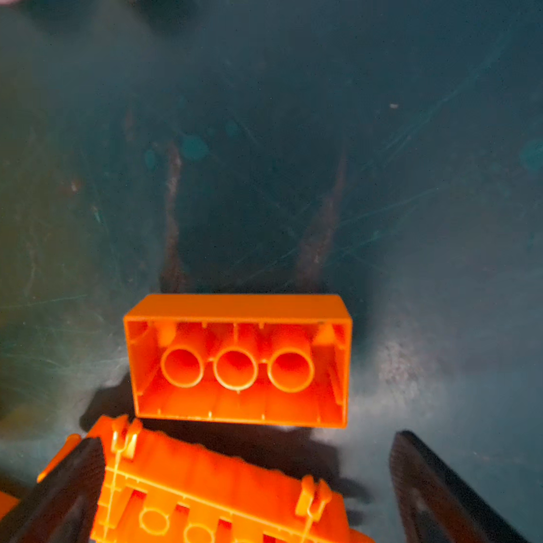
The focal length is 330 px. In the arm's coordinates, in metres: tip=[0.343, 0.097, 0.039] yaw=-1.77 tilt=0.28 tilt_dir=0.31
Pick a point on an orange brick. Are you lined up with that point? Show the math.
Orange brick: pixel (239, 361)
Spot straight below the gripper: (241, 397)
Gap right in the picture: about 0.001 m
Gap up in the picture: about 0.024 m
Picture right, in the arm's axes = (cos(yaw), sin(yaw)) = (cos(-1.77), sin(-1.77)) = (-0.198, -0.980)
Picture up, in the arm's axes = (-sin(yaw), cos(yaw)) = (0.980, -0.198)
Move = gap right * picture right + gap up * picture up = 0.001 * (-0.198, -0.980) + 0.024 * (0.980, -0.198) = (0.023, -0.006) m
Goal = tip + move = (0.343, 0.097) + (0.023, -0.006) = (0.366, 0.091) m
Distance to move = sqrt(0.023^2 + (-0.006)^2) = 0.024 m
Lined up (within 0.02 m)? 0.024 >= 0.02, so no
